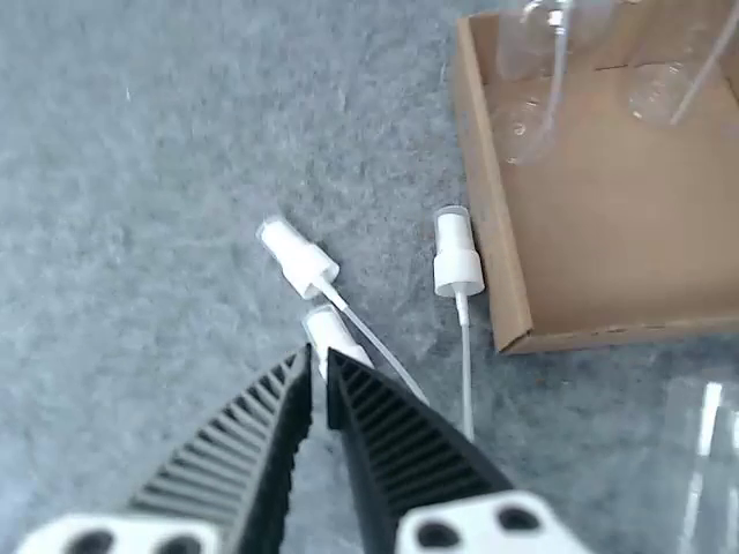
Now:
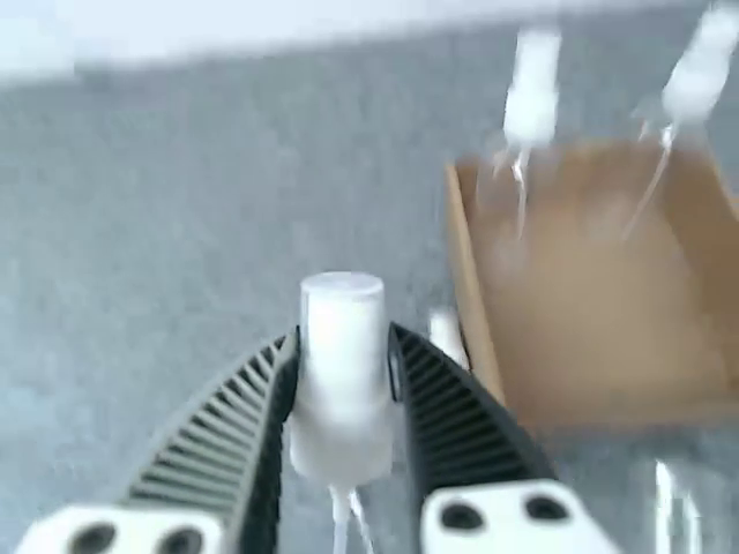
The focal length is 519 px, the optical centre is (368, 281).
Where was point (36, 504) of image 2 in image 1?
[3, 440]
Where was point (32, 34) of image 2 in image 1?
out of view
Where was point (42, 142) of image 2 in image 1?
out of view
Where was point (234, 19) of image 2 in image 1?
out of view
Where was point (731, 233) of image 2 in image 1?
out of view
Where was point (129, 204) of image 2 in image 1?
[74, 100]
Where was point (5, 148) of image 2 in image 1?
out of view
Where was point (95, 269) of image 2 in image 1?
[42, 178]
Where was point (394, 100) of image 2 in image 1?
out of view
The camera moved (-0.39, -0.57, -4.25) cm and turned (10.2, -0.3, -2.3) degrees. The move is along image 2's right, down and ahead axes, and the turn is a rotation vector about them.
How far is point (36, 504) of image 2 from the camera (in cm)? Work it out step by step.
Same point in image 1: (3, 440)
Lens distortion: small
Without the rotation = (3, 440) rotated by (-10.2, 0.3, 2.3) degrees = (-28, 531)
Shift in x = -28 - 36 = -64 px
Pixels from centre = -28 - 368 = -396 px
Depth = (focal length · move right - pixels from centre · move ahead) / shift = (519 · (-0.39) - (-396) · (-4.25)) / (-64) = (-202.41 - 1683) / (-64) = -1885.41 / (-64) = 29.5 cm
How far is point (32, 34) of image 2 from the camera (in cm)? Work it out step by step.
Same point in image 1: out of view, so can't triangulate
Depth by eye ≈ 46.1 cm
